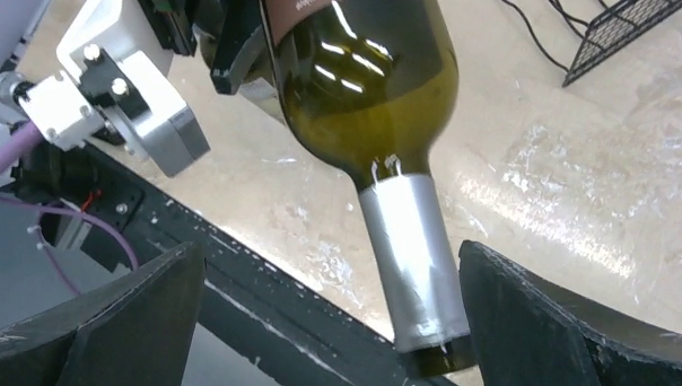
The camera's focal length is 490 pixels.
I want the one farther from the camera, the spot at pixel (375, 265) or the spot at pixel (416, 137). The spot at pixel (375, 265).
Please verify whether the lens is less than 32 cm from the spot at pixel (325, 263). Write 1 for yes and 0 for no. 0
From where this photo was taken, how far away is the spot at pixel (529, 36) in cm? 56.1 cm.
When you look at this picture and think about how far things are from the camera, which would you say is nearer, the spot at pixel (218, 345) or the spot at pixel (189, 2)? The spot at pixel (189, 2).
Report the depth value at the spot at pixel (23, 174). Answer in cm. 53.9 cm.
